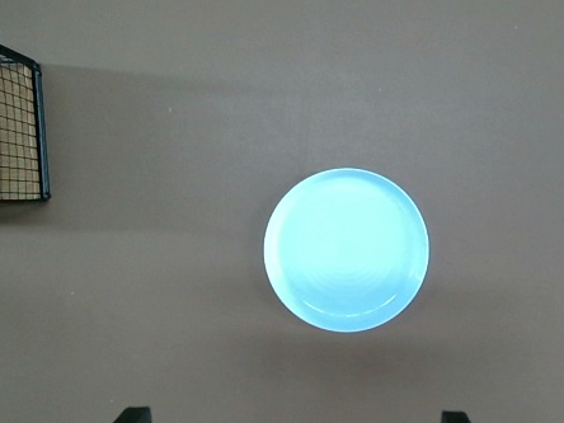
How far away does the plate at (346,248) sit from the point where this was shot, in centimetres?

56.6 cm

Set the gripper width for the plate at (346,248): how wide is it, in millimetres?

185 mm

